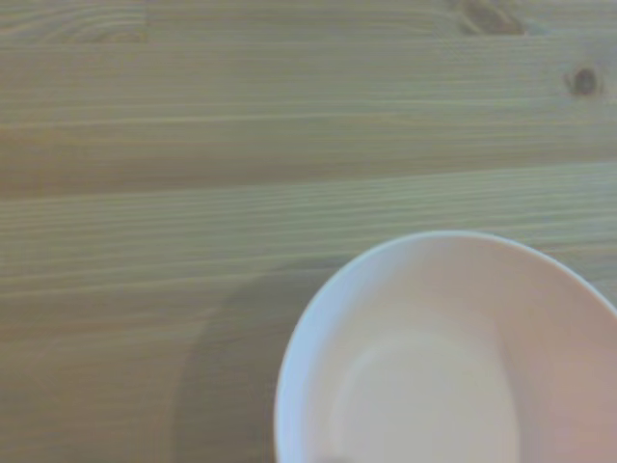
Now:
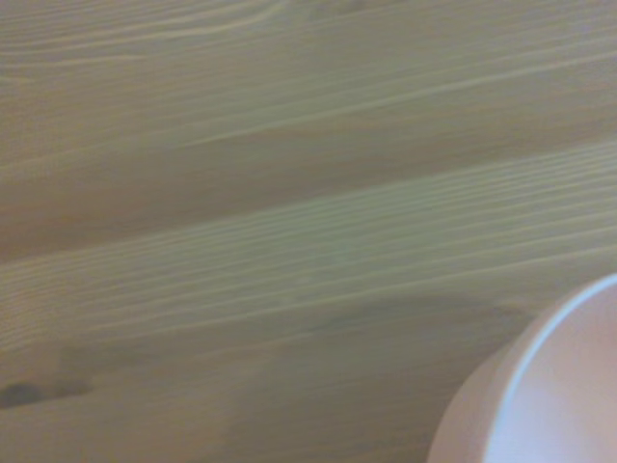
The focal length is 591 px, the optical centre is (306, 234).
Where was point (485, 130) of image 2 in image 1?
[176, 159]
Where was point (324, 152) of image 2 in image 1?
[18, 157]
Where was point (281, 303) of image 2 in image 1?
out of view
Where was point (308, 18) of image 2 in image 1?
[35, 34]
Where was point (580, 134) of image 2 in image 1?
[258, 174]
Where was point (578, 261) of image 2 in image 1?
[230, 283]
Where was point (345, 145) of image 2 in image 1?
[41, 153]
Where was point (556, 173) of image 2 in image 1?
[229, 204]
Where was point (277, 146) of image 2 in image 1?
out of view
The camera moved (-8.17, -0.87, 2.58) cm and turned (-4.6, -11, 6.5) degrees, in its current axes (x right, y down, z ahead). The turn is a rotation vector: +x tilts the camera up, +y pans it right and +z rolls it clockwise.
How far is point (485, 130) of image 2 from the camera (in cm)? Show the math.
In image 1: (176, 159)
Lens distortion: small
Corrected for the turn = (176, 159) rotated by (4.6, 11, -6.5) degrees = (280, 121)
Shift in x = 280 - 485 = -205 px
Pixels from centre = 280 - 306 = -26 px
Depth = (focal length * move right - pixels from centre * move ahead) / shift = (591 * (-8.17) - (-26) * 2.58) / (-205) = (-4828.47 - (-67.08)) / (-205) = -4761.39 / (-205) = 23.2 cm
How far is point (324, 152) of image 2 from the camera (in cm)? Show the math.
In image 1: (18, 157)
Lens distortion: small
Corrected for the turn = (18, 157) rotated by (4.6, 11, -6.5) degrees = (137, 141)
Shift in x = 137 - 324 = -187 px
Pixels from centre = 137 - 306 = -169 px
Depth = (focal length * move right - pixels from centre * move ahead) / shift = (591 * (-8.17) - (-169) * 2.58) / (-187) = (-4828.47 - (-436.02)) / (-187) = -4392.45 / (-187) = 23.5 cm
